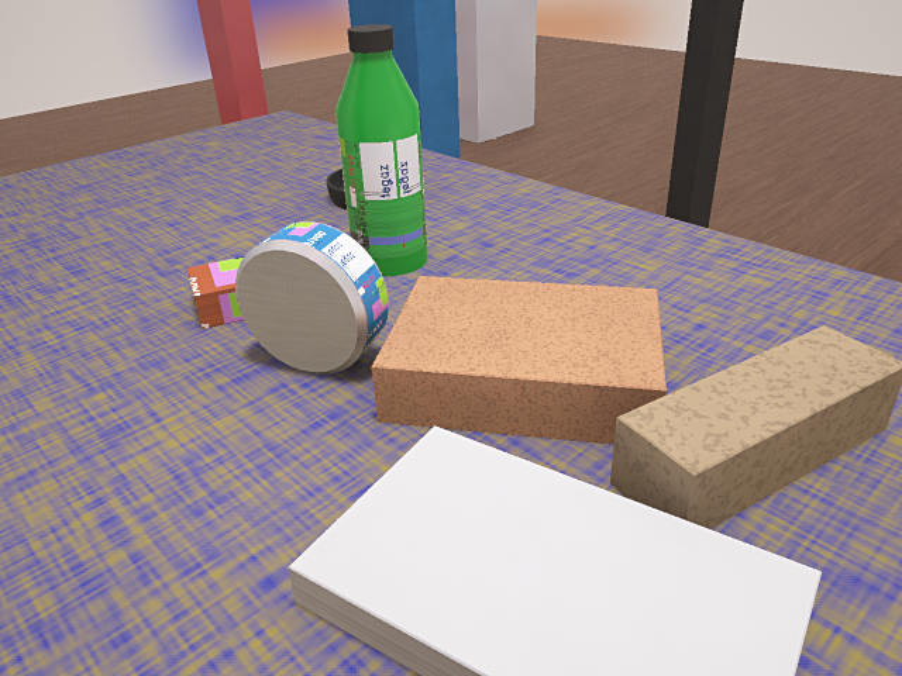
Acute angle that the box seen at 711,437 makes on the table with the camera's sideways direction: 31°
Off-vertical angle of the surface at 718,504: 0°
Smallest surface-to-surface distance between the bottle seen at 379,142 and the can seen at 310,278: 9.7 centimetres
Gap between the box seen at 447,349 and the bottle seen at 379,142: 7.8 centimetres
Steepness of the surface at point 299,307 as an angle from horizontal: 90°
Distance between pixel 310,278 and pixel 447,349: 8.3 centimetres
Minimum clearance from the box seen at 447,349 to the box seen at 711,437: 0.6 centimetres
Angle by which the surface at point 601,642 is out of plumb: 90°
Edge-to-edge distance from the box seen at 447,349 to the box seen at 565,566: 2.3 centimetres
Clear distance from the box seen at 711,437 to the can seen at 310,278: 14.6 centimetres
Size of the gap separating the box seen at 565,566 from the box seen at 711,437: 0.6 centimetres
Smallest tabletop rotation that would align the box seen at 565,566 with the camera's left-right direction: 33°
